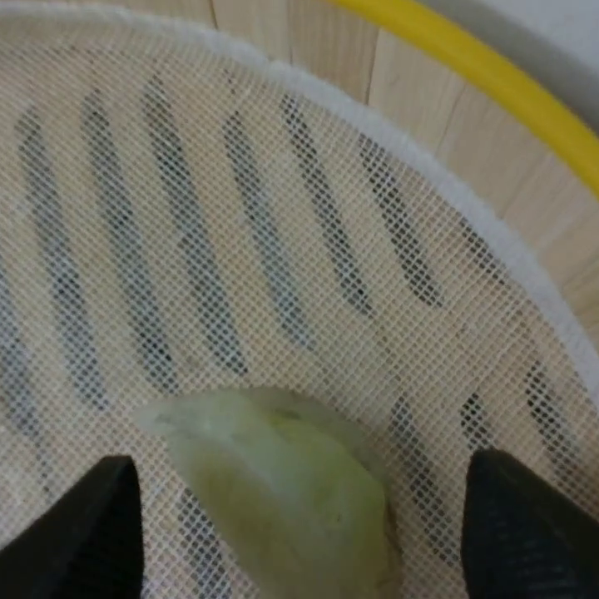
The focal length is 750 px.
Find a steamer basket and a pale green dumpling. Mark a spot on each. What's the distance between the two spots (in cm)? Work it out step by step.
Steamer basket: at (121, 206), depth: about 14.9 cm
Pale green dumpling: at (276, 462), depth: about 12.4 cm
Gap across the image: about 5.5 cm
Depth gap = 14.9 - 12.4 = 2.5 cm
Straight-line distance = sqrt(gap across the image^2 + depth gap^2) = sqrt(5.5^2 + 2.5^2) = 6.0 cm
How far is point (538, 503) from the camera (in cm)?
9.5
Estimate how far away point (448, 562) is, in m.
0.13
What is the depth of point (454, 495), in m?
0.13
